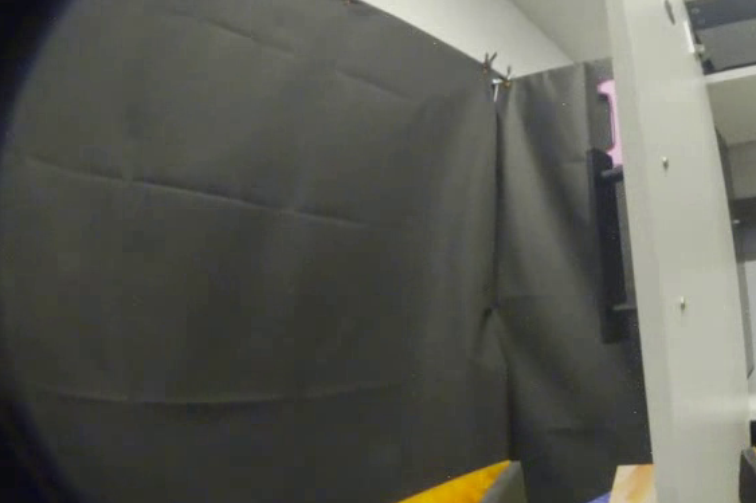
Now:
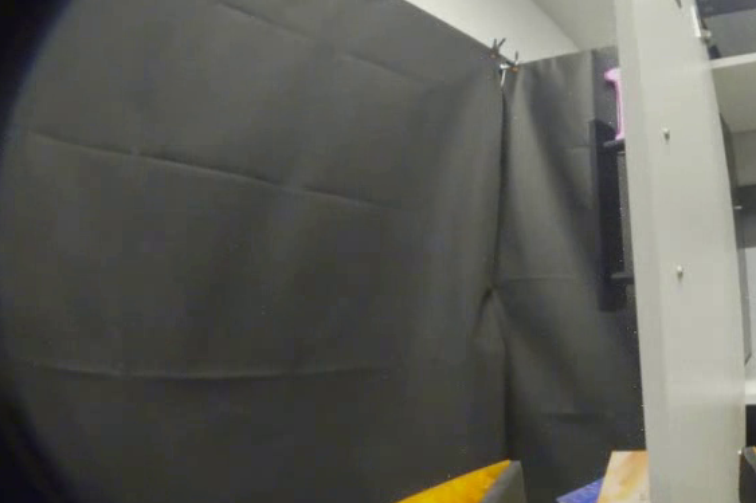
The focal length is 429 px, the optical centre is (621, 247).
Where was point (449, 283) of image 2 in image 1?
[448, 302]
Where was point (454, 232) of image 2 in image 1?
[452, 250]
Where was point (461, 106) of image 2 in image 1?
[455, 123]
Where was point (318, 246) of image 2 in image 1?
[317, 267]
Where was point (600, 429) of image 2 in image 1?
[605, 443]
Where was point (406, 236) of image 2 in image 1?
[404, 256]
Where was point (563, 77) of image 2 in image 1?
[556, 90]
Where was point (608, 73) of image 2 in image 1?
[602, 86]
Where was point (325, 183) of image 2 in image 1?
[321, 204]
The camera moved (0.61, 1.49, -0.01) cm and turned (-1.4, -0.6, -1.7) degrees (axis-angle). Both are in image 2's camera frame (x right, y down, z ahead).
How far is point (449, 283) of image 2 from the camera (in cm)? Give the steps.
Same point in image 1: (448, 302)
Lens distortion: too large to triangulate
Depth ≈ 105.3 cm
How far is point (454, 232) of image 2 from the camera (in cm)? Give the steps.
Same point in image 1: (452, 250)
Lens distortion: too large to triangulate
Depth ≈ 110.0 cm
